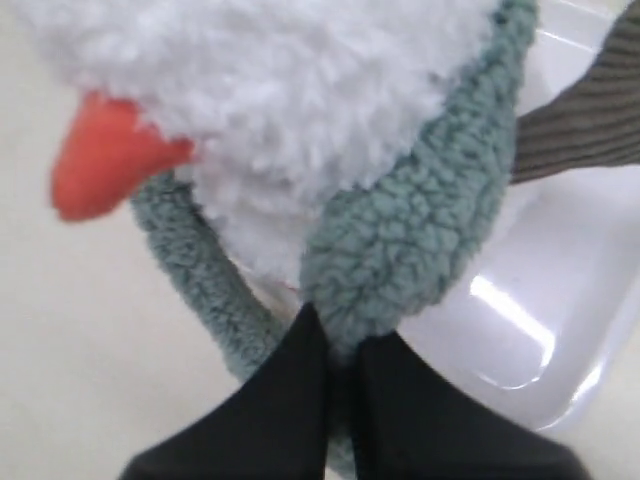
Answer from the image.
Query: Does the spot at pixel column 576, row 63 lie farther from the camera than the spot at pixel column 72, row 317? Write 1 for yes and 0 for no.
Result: 0
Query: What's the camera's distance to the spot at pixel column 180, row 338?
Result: 0.248 m
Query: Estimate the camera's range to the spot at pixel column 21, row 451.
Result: 0.257 m
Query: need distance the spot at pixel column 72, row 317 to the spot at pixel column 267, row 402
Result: 0.231 m
